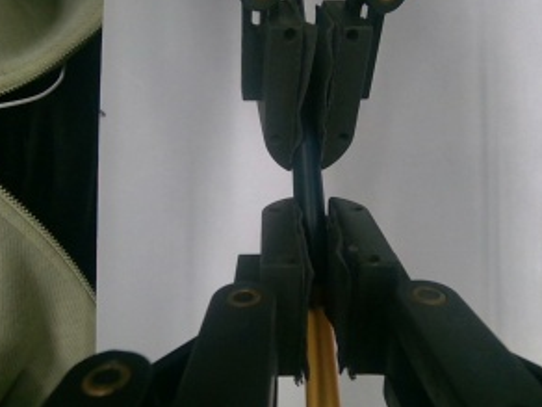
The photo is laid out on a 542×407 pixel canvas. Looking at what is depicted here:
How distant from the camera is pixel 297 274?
70 mm

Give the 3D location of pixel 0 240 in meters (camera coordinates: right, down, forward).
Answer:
(-0.147, 0.020, 0.221)

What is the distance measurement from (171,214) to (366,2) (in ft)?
0.456

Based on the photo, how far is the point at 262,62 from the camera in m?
0.104

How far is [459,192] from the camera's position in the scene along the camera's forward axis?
202mm

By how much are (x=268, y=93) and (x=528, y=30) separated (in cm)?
17.9

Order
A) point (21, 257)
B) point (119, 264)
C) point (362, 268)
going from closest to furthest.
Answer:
point (362, 268) → point (119, 264) → point (21, 257)

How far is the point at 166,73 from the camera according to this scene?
204 millimetres

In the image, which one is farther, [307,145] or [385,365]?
[307,145]

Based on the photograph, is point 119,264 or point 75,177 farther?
point 75,177

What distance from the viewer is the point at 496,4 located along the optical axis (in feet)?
0.674

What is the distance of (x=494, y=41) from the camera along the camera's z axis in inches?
8.06

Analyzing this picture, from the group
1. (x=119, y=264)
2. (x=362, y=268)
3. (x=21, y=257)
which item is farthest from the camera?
(x=21, y=257)

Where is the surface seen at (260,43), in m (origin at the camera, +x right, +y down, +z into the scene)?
(-0.003, -0.040, 0.102)

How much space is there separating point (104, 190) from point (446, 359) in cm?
18.5

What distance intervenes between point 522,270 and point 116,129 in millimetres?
217

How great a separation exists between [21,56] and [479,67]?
0.249 meters

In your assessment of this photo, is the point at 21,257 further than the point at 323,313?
Yes

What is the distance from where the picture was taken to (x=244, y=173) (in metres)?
0.203

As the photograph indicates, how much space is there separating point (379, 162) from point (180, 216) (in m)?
0.103

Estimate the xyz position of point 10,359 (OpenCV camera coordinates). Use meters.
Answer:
(-0.152, 0.091, 0.235)

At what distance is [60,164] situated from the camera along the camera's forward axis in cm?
24.0

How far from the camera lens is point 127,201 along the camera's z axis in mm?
202
